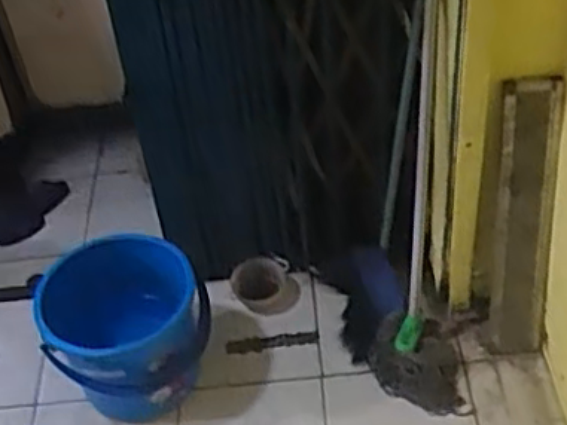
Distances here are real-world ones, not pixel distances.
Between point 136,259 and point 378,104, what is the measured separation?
21.15 inches

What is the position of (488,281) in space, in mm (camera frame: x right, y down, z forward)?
(416, 140, 1724)

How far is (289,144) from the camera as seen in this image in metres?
1.728

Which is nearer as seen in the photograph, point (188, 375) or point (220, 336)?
point (188, 375)

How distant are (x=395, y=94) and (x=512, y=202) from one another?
30.0 cm

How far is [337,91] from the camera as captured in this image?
5.153 feet

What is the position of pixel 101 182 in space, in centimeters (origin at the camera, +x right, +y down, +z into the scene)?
(-43.3, -7.2, 208.2)

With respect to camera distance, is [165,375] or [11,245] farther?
[11,245]

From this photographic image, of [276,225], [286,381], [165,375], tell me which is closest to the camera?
[165,375]

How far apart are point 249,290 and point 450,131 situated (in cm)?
55.0

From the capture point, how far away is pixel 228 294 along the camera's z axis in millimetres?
1826

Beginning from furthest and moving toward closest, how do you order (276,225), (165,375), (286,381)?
(276,225)
(286,381)
(165,375)

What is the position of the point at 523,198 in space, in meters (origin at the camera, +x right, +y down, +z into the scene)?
(0.442, -0.026, 1.572)

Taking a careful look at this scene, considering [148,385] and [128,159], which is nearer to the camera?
[148,385]

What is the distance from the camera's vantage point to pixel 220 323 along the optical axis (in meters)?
1.809

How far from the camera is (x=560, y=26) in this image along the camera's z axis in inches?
54.50

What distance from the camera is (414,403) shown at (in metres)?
1.665

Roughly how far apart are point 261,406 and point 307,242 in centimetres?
36.9

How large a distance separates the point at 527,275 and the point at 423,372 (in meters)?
0.278

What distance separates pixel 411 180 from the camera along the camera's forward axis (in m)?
1.689

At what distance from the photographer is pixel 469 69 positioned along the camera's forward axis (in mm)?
1470

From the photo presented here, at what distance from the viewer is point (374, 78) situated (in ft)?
5.097

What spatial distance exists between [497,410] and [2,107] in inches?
51.44
